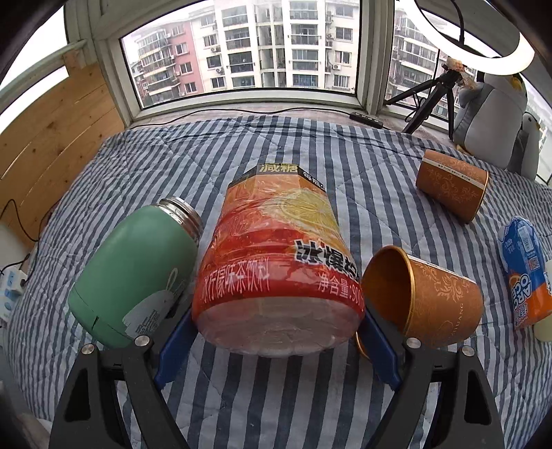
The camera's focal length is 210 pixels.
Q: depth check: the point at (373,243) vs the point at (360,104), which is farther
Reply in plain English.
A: For the point at (373,243) versus the point at (360,104), the deeper object is the point at (360,104).
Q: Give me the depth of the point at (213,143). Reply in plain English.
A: The scene depth at the point at (213,143) is 0.298 m.
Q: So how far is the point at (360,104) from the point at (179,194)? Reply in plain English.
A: The distance of the point at (360,104) from the point at (179,194) is about 0.421 m.
